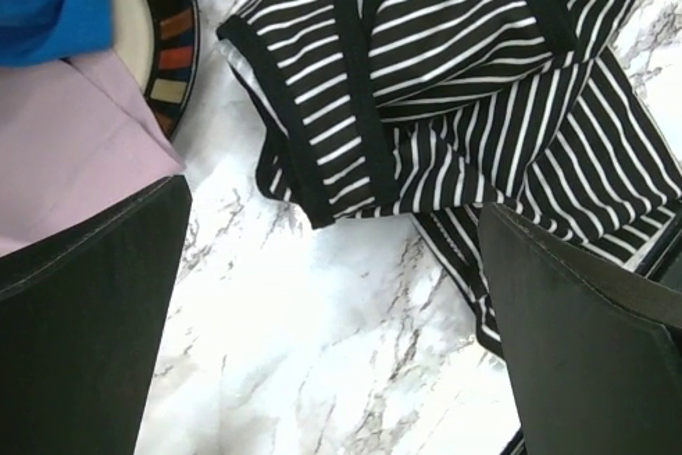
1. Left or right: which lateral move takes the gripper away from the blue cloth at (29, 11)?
Right.
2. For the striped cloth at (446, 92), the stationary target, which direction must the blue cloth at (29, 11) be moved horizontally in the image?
Right.
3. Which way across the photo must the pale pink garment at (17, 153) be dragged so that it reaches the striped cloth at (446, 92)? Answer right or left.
Right.
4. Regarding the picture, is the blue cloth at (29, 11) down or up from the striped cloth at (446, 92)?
Up.
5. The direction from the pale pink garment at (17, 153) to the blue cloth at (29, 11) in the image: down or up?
Up.
